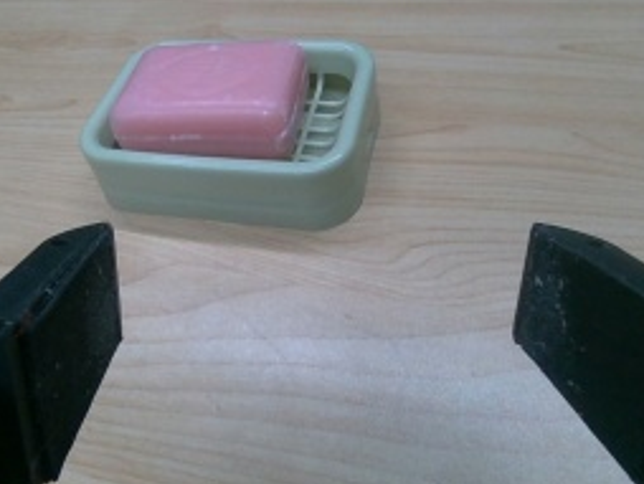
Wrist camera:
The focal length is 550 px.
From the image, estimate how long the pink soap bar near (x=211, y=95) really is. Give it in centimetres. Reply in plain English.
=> About 7.8cm, I think.
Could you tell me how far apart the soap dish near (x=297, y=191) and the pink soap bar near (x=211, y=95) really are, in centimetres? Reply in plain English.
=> 5.3cm or so.
